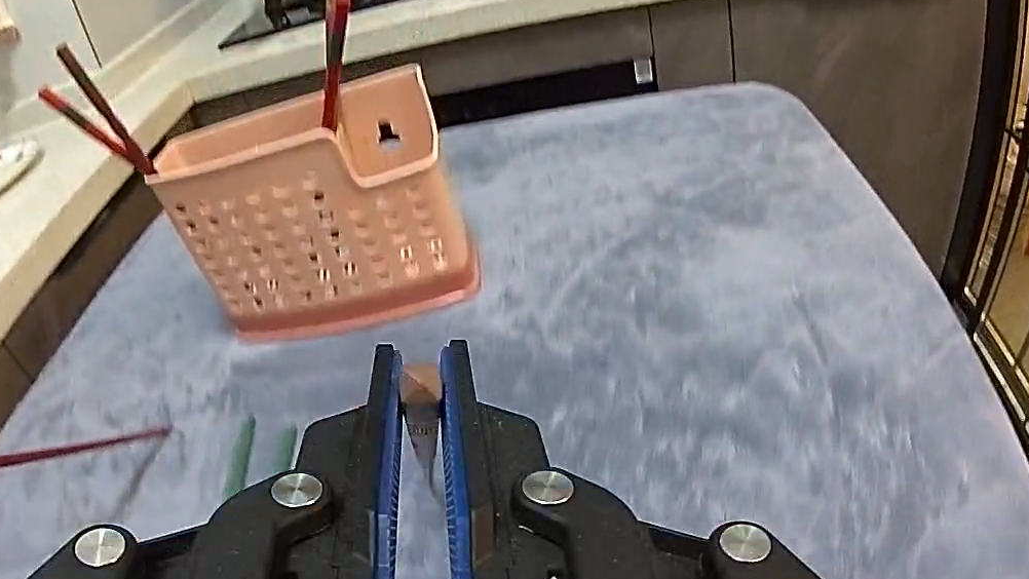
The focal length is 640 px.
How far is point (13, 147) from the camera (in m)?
0.824
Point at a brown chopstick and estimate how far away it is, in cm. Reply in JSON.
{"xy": [420, 386], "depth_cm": 11.6}
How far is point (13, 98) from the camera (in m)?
0.939
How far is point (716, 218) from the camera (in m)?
0.413
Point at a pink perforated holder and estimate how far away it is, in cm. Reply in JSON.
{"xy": [316, 225], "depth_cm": 38.9}
